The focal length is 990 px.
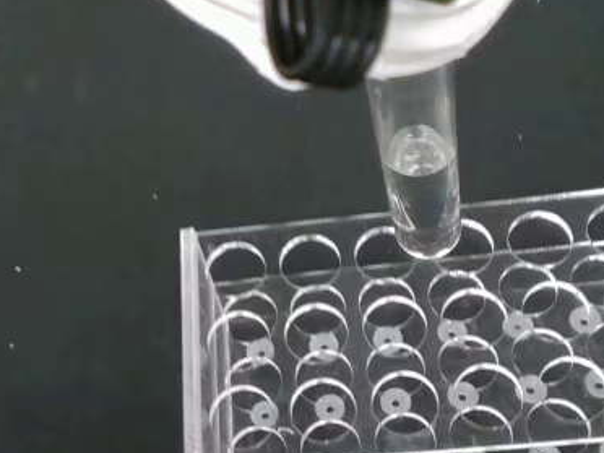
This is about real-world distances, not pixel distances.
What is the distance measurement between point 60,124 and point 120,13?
0.07 m

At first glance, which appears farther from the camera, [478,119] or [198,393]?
[478,119]

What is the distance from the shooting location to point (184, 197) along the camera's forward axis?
0.41m

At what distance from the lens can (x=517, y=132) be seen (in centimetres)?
41.8

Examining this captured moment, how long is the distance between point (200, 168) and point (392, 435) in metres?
0.14

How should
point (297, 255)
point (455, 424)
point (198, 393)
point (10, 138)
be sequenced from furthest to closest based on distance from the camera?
point (10, 138) > point (297, 255) > point (455, 424) > point (198, 393)

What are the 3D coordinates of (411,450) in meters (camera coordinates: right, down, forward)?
(0.039, 0.079, 0.352)

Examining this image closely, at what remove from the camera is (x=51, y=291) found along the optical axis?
395 mm

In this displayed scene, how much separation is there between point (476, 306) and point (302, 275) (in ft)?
0.22

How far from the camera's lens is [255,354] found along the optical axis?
37.3 centimetres

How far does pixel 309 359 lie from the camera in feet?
1.22

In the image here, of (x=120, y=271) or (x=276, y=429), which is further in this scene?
(x=120, y=271)

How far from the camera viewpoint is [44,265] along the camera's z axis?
15.78 inches

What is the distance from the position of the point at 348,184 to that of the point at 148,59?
11.4 centimetres

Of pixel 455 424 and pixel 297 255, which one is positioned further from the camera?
pixel 297 255

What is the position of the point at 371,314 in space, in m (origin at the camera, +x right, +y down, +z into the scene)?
(0.026, 0.034, 0.378)

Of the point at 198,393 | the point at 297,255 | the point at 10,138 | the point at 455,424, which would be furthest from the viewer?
the point at 10,138

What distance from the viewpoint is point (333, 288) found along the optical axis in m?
0.39

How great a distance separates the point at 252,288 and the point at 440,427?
0.293 feet

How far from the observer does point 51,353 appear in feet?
1.25

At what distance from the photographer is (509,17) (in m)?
0.45

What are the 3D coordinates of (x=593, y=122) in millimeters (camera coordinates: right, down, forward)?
(120, -43, 418)

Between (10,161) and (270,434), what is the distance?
6.71 inches
